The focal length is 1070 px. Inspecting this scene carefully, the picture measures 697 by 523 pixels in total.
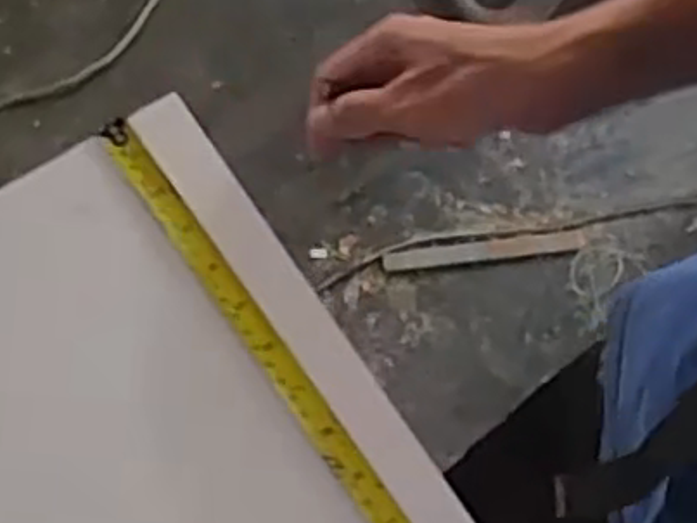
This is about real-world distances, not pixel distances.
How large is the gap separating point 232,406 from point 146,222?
0.346ft

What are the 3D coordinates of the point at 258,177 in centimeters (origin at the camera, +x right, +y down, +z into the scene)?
(-12.4, -11.5, 147.1)

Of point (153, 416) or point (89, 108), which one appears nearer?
point (153, 416)

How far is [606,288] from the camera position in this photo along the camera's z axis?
1.411m

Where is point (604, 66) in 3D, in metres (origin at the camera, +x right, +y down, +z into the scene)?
(0.115, -0.087, 0.480)

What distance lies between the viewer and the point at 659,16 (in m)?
0.465

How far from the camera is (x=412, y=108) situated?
501 mm

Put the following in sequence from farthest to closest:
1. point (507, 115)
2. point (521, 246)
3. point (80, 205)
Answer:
point (521, 246) → point (80, 205) → point (507, 115)

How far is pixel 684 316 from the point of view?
55.1 centimetres

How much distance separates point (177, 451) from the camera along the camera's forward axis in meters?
0.551

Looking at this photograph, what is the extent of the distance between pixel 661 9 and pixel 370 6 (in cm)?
120.8

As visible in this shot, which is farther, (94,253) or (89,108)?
(89,108)

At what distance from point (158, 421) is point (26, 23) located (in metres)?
1.187

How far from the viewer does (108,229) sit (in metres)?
0.554

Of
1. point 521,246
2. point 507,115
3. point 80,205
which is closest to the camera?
point 507,115

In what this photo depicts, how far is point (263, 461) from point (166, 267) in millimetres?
112

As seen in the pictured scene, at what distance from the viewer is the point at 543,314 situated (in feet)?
4.620

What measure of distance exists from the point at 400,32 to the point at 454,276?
93.6cm

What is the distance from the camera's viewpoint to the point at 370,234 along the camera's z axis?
1455 mm

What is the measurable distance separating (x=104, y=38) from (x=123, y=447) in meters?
1.198

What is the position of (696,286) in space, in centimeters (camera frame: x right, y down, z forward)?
(17.8, 1.3, 55.3)

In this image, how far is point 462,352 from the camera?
139.8 centimetres
